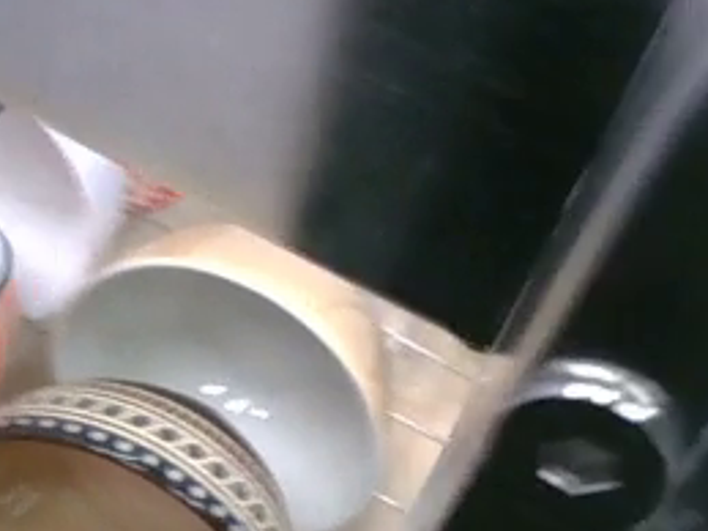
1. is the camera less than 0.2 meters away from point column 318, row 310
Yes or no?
No
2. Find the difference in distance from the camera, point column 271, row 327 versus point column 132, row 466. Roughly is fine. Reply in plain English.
Around 0.05 meters, I think.
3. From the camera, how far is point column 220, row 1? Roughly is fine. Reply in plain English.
0.07 meters from the camera.
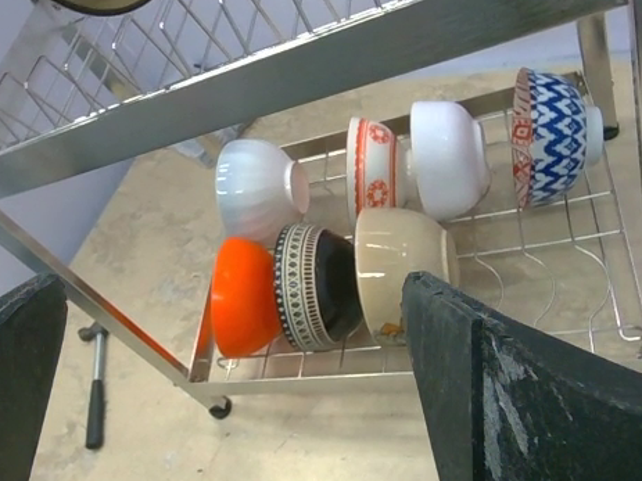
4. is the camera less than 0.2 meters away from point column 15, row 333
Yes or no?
Yes
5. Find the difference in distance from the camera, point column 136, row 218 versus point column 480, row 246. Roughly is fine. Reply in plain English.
Around 0.26 meters, I think.
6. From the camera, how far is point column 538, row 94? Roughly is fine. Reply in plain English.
0.48 meters from the camera.
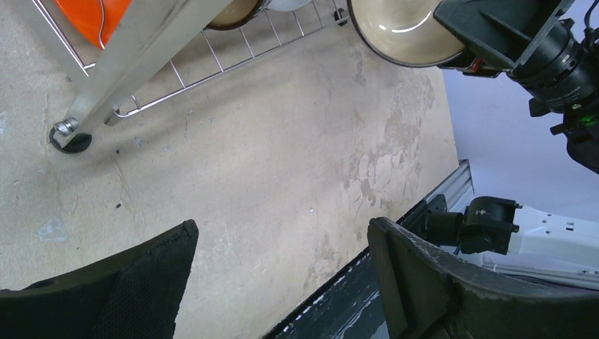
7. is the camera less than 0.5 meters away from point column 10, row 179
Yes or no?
Yes
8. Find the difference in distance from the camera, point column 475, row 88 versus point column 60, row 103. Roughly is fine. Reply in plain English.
Around 0.49 meters, I think.
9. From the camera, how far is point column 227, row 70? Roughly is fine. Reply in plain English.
0.31 meters from the camera.
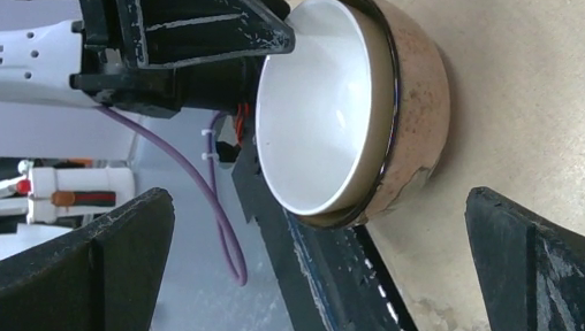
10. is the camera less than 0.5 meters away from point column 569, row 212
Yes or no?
Yes
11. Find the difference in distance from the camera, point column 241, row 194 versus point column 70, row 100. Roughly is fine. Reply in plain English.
Around 0.07 meters, I think.
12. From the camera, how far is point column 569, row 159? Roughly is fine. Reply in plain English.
0.21 meters from the camera.
